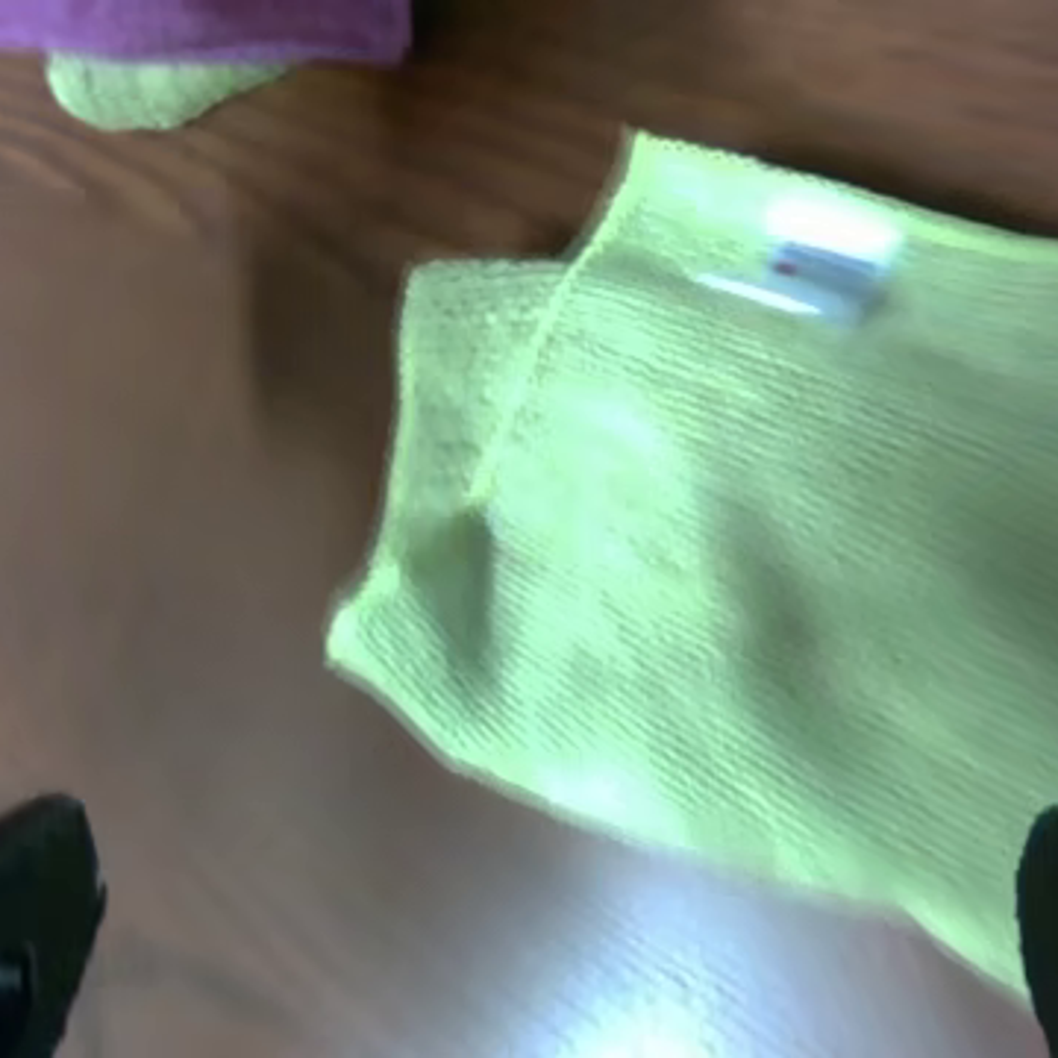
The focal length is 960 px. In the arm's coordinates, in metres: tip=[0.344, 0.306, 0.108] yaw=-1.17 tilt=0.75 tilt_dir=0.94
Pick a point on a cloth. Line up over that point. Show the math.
Cloth: at (121, 98)
Going straight down, the gripper lands at: (739, 811)
Error right in the image ≈ -0.197 m
Error up in the image ≈ 0.208 m
Image right, in the arm's axes = (cos(yaw), sin(yaw)) = (cos(-1.17), sin(-1.17)) = (0.390, -0.921)
Image up, in the arm's axes = (-sin(yaw), cos(yaw)) = (0.921, 0.390)
Move = error right * image right + error up * image up = -0.197 * (0.390, -0.921) + 0.208 * (0.921, 0.390) = (0.115, 0.263) m
Target = tip + move = (0.344, 0.306) + (0.115, 0.263) = (0.459, 0.569) m
Distance to move = sqrt(0.115^2 + 0.263^2) = 0.287 m
Lined up to begin with (within 0.02 m)? 0.287 >= 0.02, so no
